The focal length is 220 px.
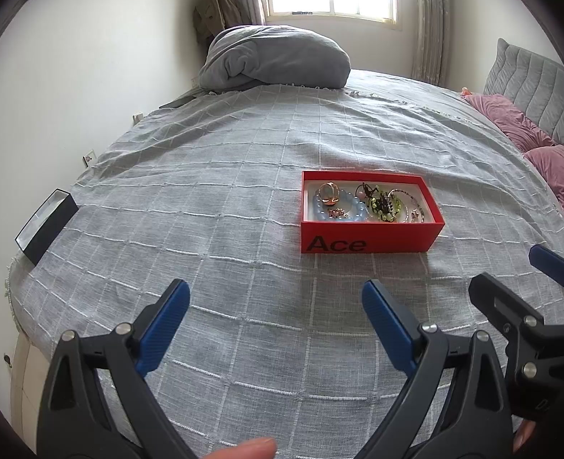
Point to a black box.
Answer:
[46, 225]

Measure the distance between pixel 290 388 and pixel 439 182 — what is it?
1.351 feet

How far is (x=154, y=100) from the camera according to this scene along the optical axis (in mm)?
1291

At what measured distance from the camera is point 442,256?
250mm

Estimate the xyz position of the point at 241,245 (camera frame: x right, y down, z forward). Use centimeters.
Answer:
(-5.3, 2.1, 28.4)

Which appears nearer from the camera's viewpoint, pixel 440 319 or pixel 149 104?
pixel 440 319

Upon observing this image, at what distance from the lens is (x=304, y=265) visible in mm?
262

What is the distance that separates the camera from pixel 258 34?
62.7cm

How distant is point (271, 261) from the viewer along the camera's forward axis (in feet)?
0.872

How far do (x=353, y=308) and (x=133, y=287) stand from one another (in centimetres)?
27.9

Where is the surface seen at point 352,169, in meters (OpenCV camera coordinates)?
(0.125, -0.106, 0.370)

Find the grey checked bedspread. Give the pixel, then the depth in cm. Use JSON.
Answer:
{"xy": [247, 218], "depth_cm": 31.2}

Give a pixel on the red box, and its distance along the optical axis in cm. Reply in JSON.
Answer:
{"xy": [370, 239], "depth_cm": 24.5}

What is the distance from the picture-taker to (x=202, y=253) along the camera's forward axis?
27.8cm

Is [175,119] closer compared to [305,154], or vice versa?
[305,154]

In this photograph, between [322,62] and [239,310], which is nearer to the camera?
[239,310]

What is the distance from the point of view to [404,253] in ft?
0.853

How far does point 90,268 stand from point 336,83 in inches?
37.42

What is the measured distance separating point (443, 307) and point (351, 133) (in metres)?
0.412

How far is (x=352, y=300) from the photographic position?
229 millimetres
